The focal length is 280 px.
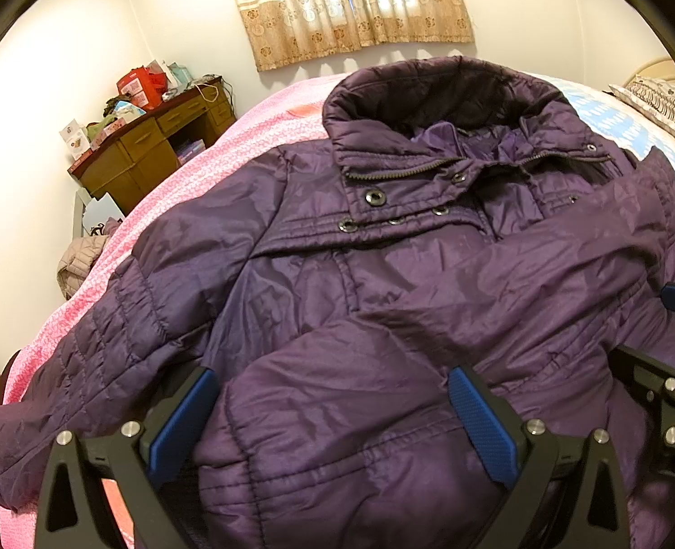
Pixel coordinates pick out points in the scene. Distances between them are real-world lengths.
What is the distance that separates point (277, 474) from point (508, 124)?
0.336 metres

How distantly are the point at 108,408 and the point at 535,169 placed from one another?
0.309 metres

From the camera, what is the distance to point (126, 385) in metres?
0.098

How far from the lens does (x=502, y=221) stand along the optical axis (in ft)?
0.466

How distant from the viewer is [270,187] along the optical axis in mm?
188

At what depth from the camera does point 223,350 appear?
113 millimetres

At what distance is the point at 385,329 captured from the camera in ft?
0.351

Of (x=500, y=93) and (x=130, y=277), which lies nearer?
(x=130, y=277)

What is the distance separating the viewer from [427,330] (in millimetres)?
101

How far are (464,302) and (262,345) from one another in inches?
3.37

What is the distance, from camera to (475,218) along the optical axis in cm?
14.7

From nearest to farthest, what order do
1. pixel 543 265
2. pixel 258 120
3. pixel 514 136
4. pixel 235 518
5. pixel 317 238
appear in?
pixel 235 518 → pixel 543 265 → pixel 317 238 → pixel 514 136 → pixel 258 120

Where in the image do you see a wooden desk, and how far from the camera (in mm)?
[157,141], 1124 mm

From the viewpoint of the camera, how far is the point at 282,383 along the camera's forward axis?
93 millimetres

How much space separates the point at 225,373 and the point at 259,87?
7.195ft

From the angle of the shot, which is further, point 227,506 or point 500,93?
point 500,93

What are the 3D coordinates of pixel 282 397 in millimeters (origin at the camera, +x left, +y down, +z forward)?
(19, 43, 89)

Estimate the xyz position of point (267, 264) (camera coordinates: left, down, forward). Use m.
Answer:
(0.036, -0.006, 0.140)

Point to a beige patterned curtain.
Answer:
(351, 19)
